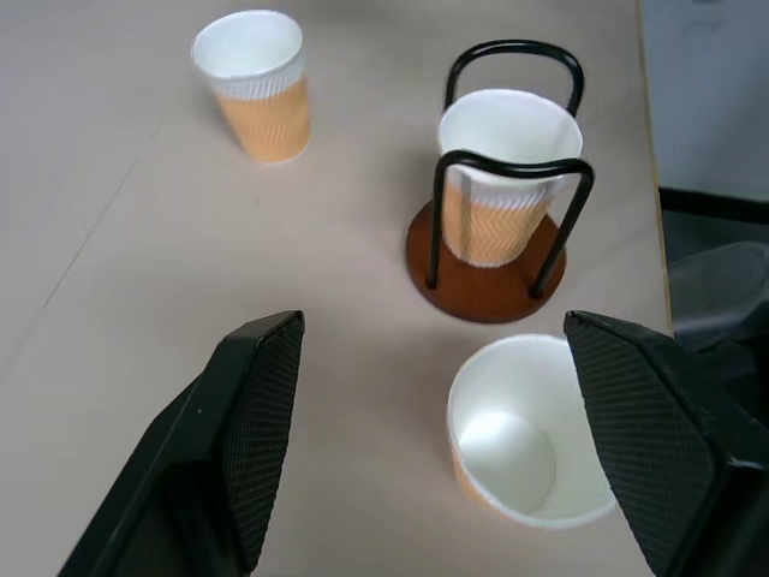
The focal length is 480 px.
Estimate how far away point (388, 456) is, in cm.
26.2
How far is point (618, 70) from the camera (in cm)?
40.0
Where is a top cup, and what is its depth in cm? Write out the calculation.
Location: (246, 53)
Endpoints: (213, 91), (304, 82)
Size in the image = √((304 - 213)² + (91 - 82)²) = 91 px
True size ≈ 6.0 cm
Depth = focal length · true size / size in the image = 480 · 6.0 / 91 = 31.6 cm
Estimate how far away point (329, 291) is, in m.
0.32
